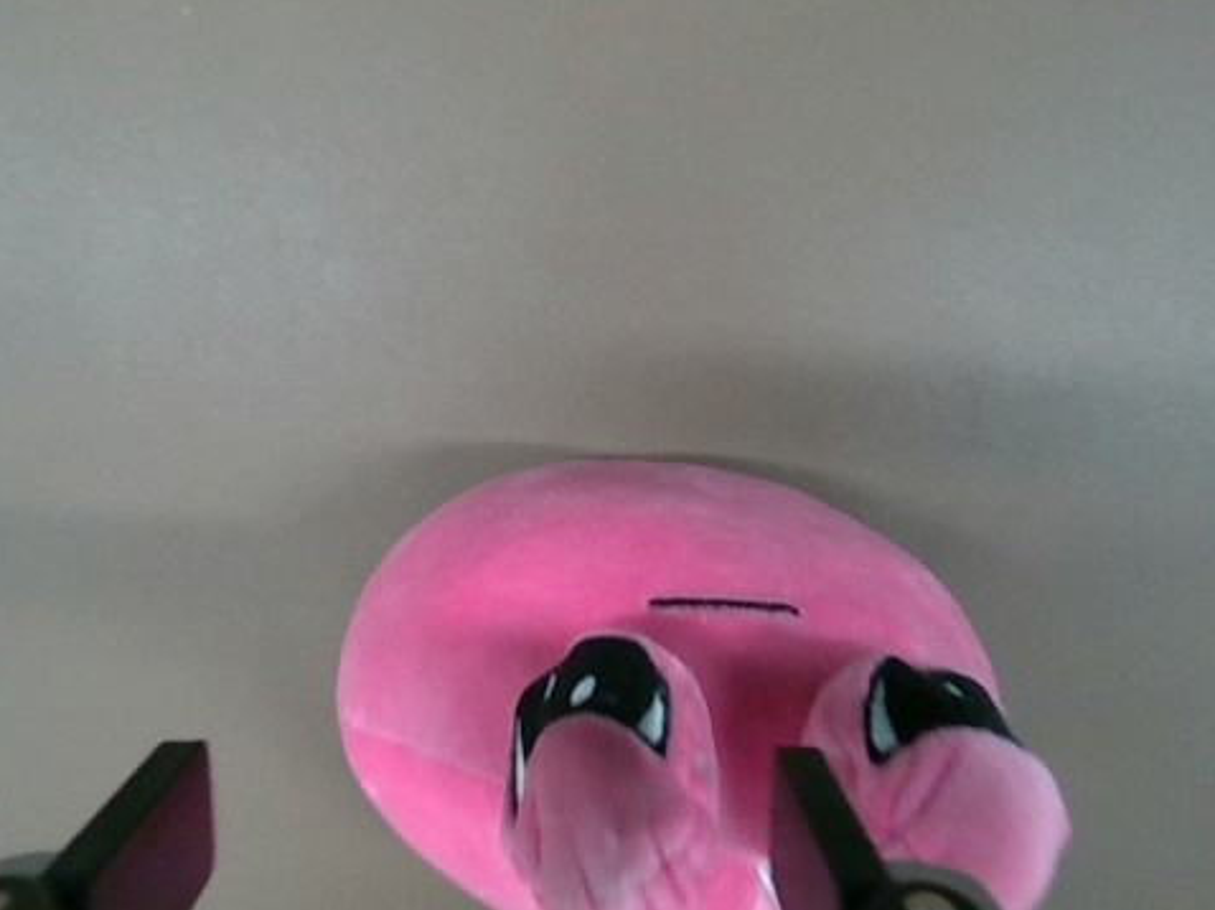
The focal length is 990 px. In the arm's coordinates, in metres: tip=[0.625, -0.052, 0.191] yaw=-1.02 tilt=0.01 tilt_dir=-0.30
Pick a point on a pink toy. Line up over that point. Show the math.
Pink toy: pixel (585, 657)
Where the gripper would land: (504, 688)
Offset right in the picture ≈ 0.017 m
Offset up in the picture ≈ 0.016 m
Picture right, in the arm's axes = (cos(yaw), sin(yaw)) = (cos(-1.02), sin(-1.02)) = (0.523, -0.852)
Picture up, in the arm's axes = (-sin(yaw), cos(yaw)) = (0.852, 0.523)
Move = offset right × picture right + offset up × picture up = 0.017 × (0.523, -0.852) + 0.016 × (0.852, 0.523) = (0.023, -0.006) m
Target = tip + move = (0.625, -0.052) + (0.023, -0.006) = (0.648, -0.058) m
Distance to move = √(0.023² + (-0.006)²) = 0.024 m
Already lined up (within 0.02 m)? 0.024 ≥ 0.02, so no
